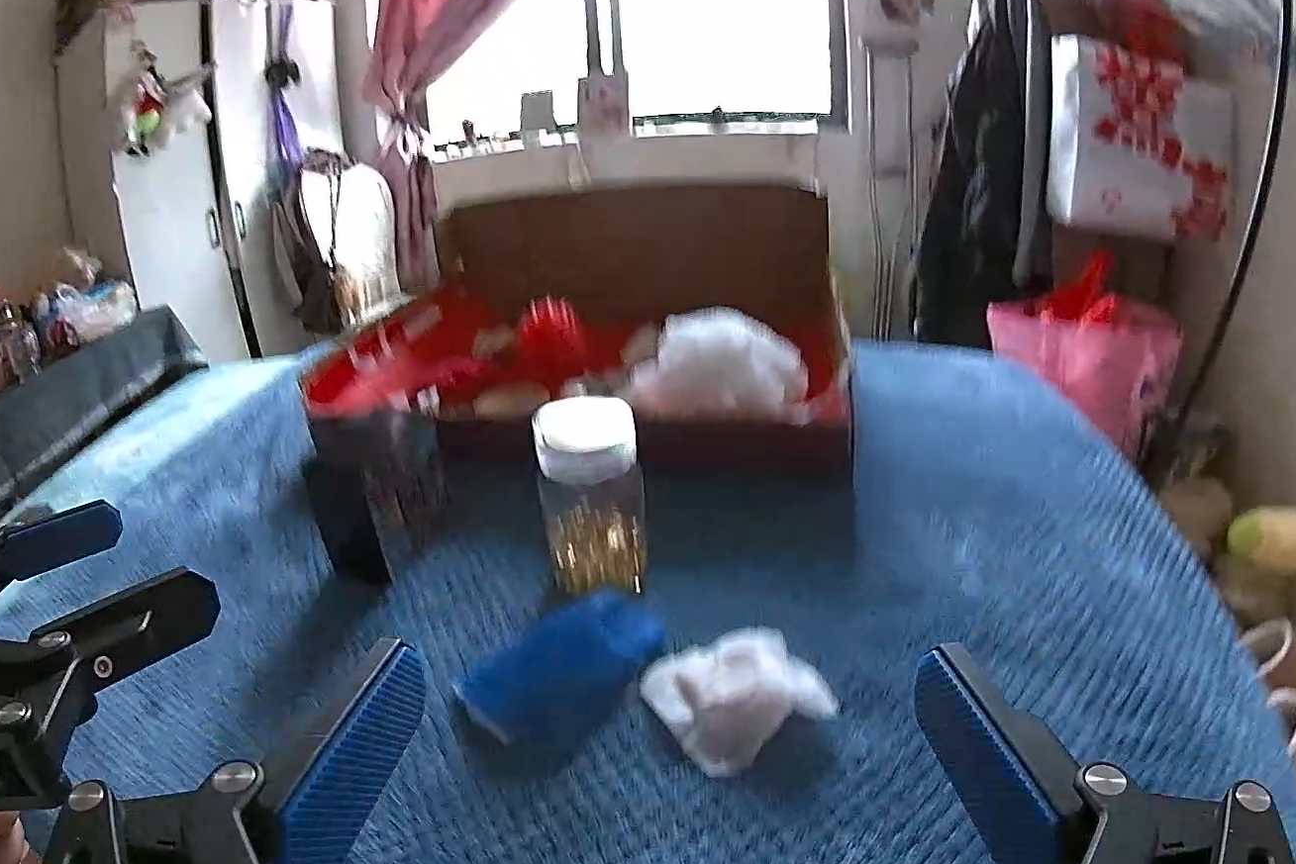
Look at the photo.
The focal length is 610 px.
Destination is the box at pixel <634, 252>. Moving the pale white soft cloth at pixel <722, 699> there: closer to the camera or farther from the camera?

Farther

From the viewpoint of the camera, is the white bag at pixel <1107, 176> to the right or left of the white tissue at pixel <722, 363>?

Right

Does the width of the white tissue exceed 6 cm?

Yes

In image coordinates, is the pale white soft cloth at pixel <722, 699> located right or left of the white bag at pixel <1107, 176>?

Left

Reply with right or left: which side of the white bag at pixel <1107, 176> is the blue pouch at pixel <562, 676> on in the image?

Left

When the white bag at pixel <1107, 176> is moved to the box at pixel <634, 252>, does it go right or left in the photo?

Left

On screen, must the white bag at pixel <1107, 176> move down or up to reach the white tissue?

Down

